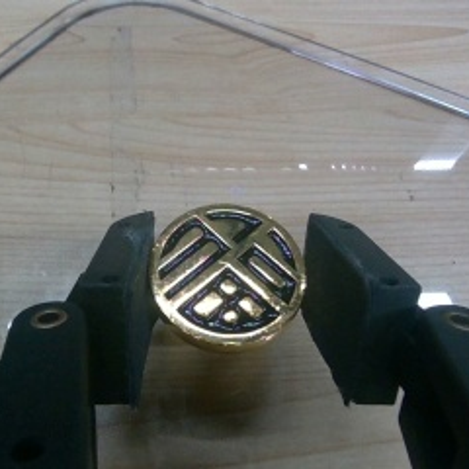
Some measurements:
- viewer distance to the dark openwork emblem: 88 mm.
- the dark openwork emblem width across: 31 mm.
